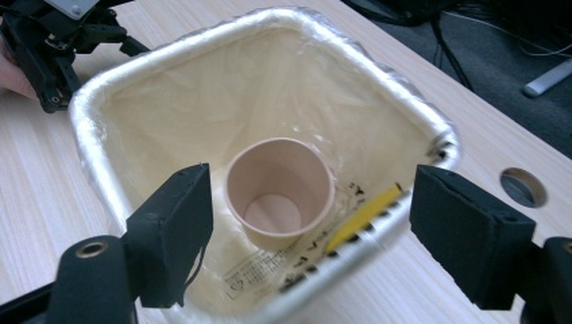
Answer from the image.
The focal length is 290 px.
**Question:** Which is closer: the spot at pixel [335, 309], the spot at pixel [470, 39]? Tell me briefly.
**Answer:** Pretty sure it's the spot at pixel [335, 309].

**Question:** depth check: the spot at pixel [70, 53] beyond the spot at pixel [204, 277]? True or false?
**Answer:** True

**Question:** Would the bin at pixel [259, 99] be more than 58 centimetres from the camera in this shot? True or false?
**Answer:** False

